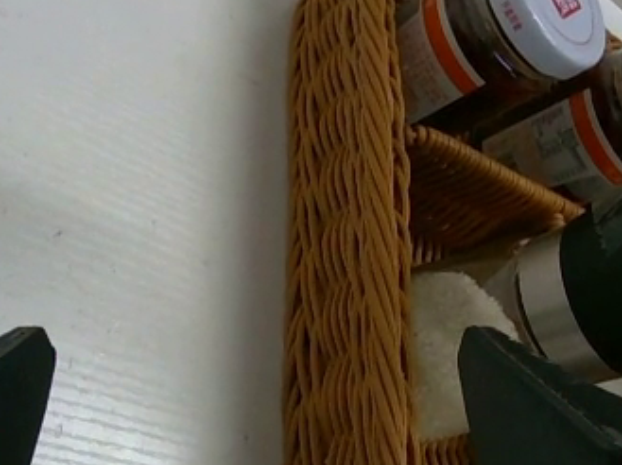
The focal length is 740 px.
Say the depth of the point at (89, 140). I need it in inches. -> The depth of the point at (89, 140) is 9.8 inches.
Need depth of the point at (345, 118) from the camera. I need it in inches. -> From where the picture was taken, the point at (345, 118) is about 10.9 inches away.
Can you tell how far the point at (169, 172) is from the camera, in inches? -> The point at (169, 172) is at a depth of 10.5 inches.
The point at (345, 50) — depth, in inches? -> From where the picture was taken, the point at (345, 50) is about 11.3 inches away.
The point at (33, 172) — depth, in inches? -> The camera sees the point at (33, 172) at a depth of 9.1 inches.
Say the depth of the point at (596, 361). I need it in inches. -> Along the camera's viewing axis, the point at (596, 361) is 8.2 inches out.
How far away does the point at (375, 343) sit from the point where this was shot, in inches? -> Looking through the camera, the point at (375, 343) is about 8.7 inches away.
